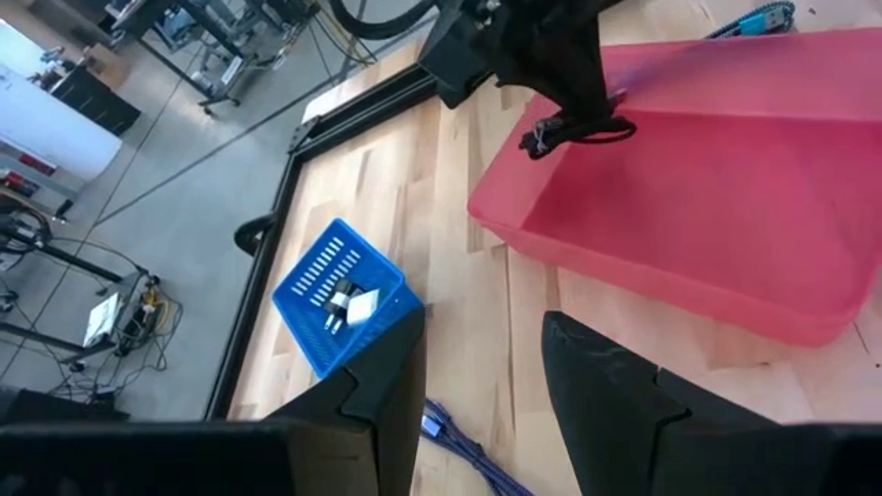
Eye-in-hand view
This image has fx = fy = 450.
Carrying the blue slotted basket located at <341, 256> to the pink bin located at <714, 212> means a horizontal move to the right in the frame.
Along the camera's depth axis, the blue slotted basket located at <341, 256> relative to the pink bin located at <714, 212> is farther.
